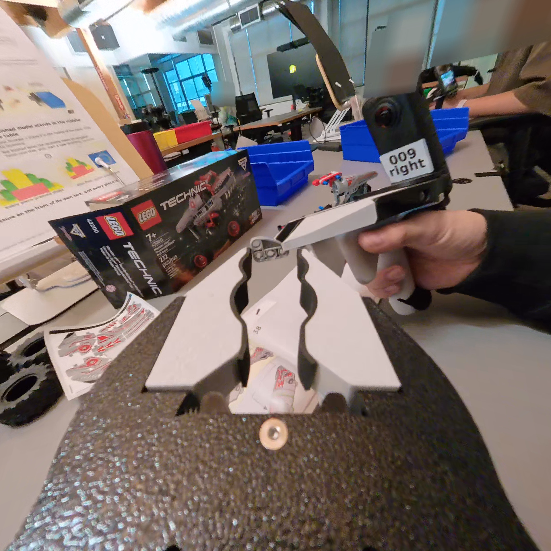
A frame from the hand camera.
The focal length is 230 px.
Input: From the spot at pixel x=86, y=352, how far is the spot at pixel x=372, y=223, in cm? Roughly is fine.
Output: 33 centimetres
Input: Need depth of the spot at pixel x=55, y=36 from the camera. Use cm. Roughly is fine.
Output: 451 centimetres
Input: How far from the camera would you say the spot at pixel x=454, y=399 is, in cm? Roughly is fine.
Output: 6 centimetres
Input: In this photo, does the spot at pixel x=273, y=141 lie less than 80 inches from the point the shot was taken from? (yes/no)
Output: No
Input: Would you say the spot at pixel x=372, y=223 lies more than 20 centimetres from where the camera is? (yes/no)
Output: No
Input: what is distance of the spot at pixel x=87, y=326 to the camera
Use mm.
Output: 309 millimetres
